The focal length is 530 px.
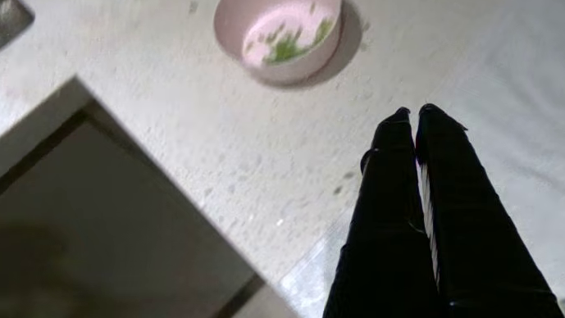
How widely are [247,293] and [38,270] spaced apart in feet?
1.614

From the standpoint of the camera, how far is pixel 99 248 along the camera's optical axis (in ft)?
2.641

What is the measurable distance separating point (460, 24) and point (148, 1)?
33.4cm

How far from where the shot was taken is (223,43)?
496mm

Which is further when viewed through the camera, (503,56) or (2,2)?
(2,2)

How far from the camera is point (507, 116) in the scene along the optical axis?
41.5cm

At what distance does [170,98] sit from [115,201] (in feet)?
0.935

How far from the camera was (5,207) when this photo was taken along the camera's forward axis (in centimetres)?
65.2

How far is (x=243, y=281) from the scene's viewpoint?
1147mm

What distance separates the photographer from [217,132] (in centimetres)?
50.2

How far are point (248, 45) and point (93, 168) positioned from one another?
29.1cm

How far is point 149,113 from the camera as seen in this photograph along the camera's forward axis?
1.752ft

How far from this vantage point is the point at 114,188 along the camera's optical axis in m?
0.750

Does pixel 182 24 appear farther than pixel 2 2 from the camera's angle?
No

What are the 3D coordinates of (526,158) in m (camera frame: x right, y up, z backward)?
(0.196, 0.000, -0.395)

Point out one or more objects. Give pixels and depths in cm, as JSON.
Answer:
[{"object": "bowl", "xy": [280, 24], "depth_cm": 52.4}]

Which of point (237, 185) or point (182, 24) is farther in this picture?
point (182, 24)

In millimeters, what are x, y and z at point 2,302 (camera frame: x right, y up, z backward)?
(-352, -185, -750)
